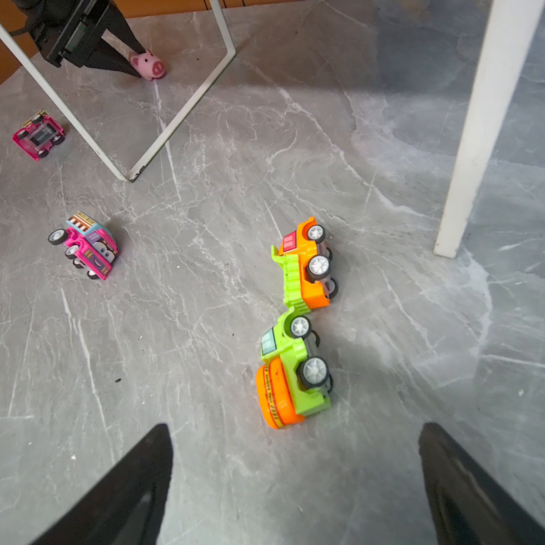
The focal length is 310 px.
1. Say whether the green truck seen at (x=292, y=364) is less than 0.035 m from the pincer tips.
No
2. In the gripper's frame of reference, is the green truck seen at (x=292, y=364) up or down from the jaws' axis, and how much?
Down by 0.021 m
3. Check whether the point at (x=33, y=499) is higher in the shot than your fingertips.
No
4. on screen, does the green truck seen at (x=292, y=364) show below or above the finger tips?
Above
